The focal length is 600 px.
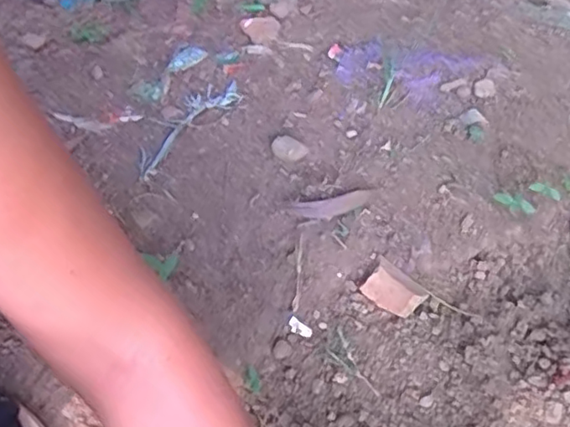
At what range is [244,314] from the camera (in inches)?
22.43

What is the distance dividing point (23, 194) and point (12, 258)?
0.090ft

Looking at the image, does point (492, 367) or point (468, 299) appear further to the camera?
point (468, 299)

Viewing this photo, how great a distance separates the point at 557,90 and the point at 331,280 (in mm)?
395

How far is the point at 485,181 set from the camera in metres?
0.645

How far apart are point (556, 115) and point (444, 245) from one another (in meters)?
0.245

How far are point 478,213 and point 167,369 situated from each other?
1.347 feet

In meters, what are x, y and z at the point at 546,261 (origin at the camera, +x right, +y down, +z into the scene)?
(0.263, 0.049, 0.610)

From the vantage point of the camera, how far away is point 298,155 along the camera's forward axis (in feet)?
2.210

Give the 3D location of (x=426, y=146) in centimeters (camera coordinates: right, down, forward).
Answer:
(15.9, -7.6, 68.0)

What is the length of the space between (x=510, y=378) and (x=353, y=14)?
0.574 metres

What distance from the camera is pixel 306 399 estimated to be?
52.9 cm

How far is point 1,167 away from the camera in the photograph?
219 millimetres

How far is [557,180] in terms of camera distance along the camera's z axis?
2.122ft

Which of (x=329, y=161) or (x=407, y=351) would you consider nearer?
(x=407, y=351)

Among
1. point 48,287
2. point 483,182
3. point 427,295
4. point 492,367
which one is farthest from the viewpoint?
point 483,182

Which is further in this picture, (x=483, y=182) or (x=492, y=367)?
(x=483, y=182)

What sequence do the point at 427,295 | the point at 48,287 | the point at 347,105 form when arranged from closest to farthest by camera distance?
the point at 48,287 < the point at 427,295 < the point at 347,105

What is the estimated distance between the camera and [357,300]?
0.571 m

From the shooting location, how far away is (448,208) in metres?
0.626

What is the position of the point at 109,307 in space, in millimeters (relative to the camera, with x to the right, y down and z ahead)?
(-83, 45, 287)

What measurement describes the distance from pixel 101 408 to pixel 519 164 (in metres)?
0.514

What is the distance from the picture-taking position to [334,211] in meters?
0.618
